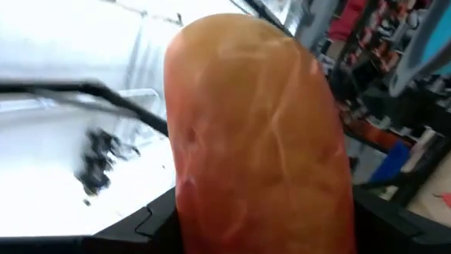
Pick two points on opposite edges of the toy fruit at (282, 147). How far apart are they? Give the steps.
Real size ≈ 4.6 cm
Edges: (174, 159), (342, 141)
Apparent size = √((342 − 174)² + (159 − 141)²) = 169 px
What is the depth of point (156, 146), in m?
3.618
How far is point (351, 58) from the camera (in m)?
2.066
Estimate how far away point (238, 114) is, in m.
0.061
